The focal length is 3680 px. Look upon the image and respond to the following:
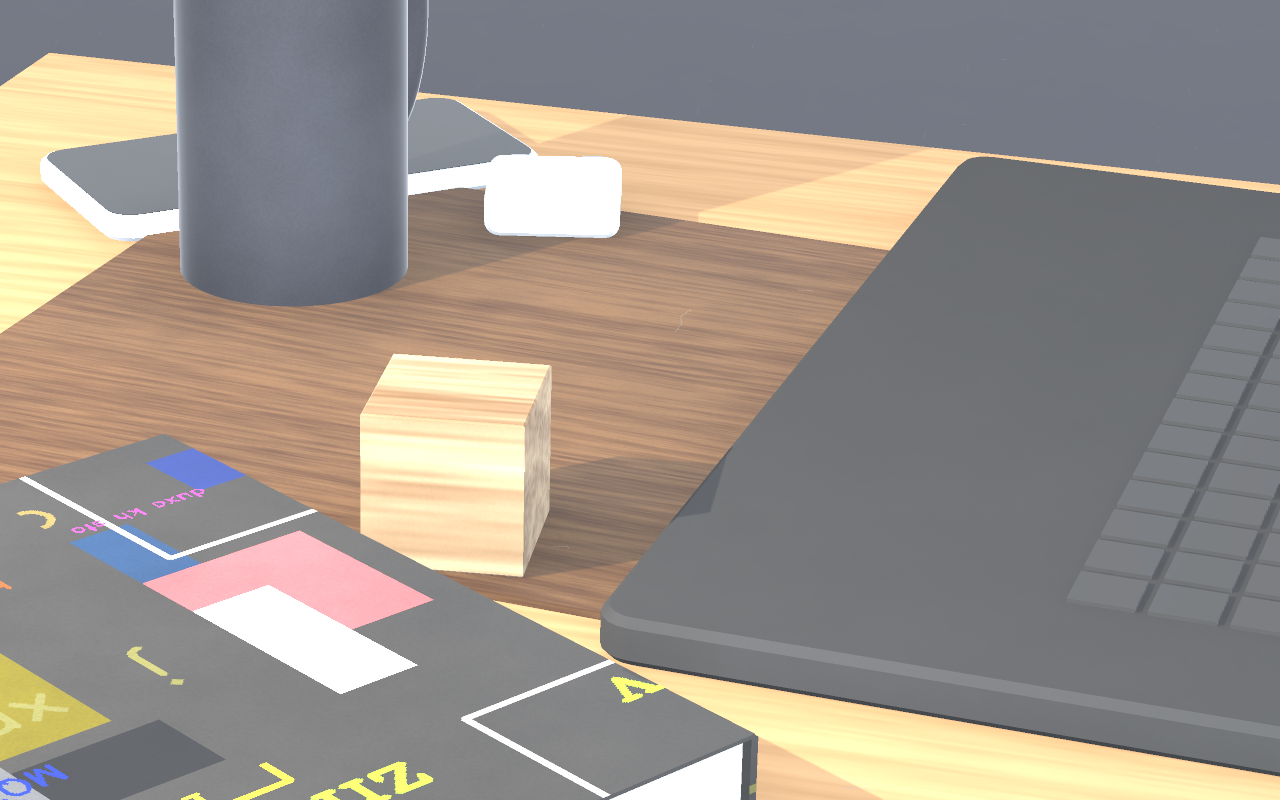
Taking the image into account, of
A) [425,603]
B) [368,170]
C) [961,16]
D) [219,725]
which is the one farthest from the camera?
[961,16]

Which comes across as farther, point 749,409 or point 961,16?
point 961,16

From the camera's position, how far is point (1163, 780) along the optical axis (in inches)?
31.25

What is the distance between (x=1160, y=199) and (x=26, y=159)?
0.354m

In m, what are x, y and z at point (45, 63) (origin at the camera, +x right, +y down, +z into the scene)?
(-0.202, -0.114, 1.249)

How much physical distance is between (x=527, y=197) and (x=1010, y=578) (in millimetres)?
280

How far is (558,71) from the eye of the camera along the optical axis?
134.47 inches

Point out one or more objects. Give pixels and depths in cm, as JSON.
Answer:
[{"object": "cube", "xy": [457, 462], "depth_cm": 86.6}]

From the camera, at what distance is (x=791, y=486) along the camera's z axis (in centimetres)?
90.5

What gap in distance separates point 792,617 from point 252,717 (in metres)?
0.137

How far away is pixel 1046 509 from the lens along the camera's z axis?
896 millimetres

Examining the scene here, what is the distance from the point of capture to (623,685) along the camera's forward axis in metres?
0.781

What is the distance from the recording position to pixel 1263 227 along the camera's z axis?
42.86 inches

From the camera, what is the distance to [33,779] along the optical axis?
29.01 inches

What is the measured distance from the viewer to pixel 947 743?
80.7 centimetres

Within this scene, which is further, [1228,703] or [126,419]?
[126,419]

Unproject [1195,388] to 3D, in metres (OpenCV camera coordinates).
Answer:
(0.146, -0.003, 0.968)

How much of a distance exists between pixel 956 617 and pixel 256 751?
0.176 metres
